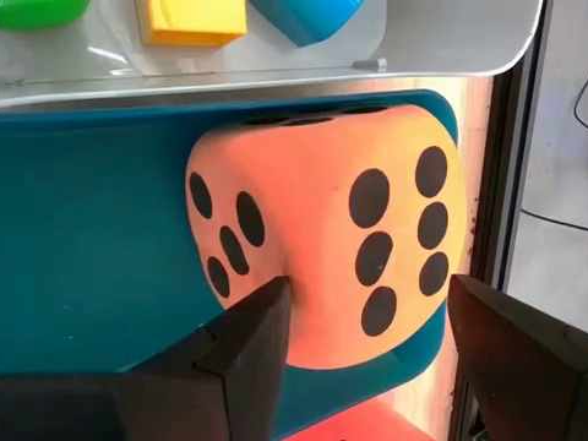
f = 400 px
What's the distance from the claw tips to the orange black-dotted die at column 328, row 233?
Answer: 2.2 cm.
